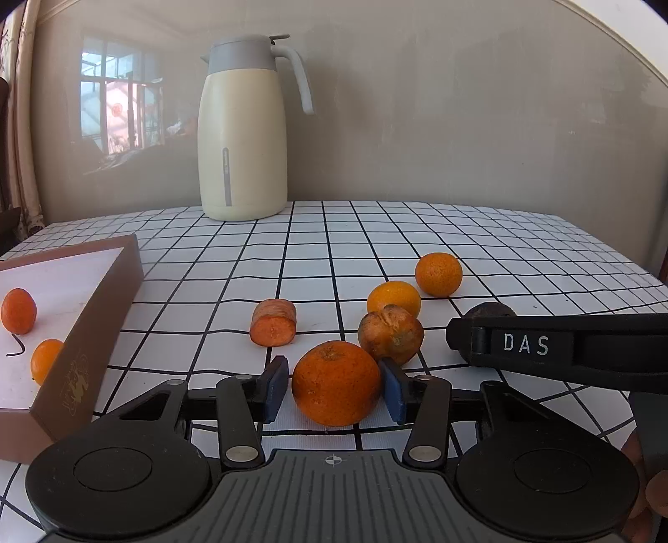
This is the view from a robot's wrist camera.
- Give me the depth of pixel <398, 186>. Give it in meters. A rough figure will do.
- Around 0.54 m.
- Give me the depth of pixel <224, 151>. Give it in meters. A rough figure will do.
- Around 0.36 m.
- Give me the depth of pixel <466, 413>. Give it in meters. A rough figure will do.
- Around 0.09 m.
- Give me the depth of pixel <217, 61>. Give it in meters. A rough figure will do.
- Around 0.32 m.
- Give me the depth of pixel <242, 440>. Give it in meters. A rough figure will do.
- Around 0.07 m.
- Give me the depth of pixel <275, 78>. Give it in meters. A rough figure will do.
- Around 0.36 m.
